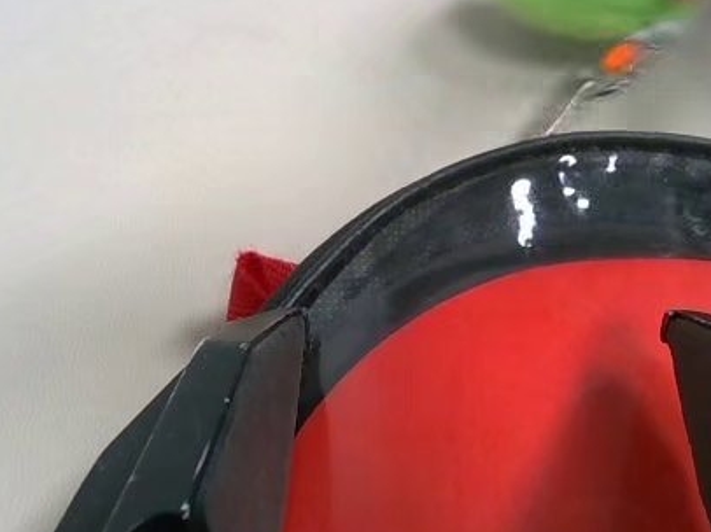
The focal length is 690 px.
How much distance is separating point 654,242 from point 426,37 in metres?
0.09

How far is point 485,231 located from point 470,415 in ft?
0.13

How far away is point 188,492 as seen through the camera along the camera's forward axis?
0.204 feet

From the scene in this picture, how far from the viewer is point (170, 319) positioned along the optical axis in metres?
0.13

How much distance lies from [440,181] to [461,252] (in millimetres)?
14

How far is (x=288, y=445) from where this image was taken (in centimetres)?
9.2

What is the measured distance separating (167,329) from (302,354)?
3.6 cm

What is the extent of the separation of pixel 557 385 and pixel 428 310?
0.03 m

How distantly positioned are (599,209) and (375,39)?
0.09m

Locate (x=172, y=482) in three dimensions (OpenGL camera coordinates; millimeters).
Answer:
(-16, -19, -64)

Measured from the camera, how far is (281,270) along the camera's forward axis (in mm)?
127

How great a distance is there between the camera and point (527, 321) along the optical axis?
0.397 ft

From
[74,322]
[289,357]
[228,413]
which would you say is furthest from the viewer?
[74,322]

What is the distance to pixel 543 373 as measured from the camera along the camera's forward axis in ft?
0.37

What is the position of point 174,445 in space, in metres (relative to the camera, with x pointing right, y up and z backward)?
(-0.017, -0.017, -0.067)

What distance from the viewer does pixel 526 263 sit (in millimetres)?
129

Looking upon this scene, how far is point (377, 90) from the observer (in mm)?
181

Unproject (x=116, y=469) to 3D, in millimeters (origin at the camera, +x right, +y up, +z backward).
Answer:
(-22, -19, -66)

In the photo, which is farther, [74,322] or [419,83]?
[419,83]

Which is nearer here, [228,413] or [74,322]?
[228,413]

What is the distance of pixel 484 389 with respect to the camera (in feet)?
0.36

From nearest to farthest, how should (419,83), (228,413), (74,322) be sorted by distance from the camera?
(228,413)
(74,322)
(419,83)
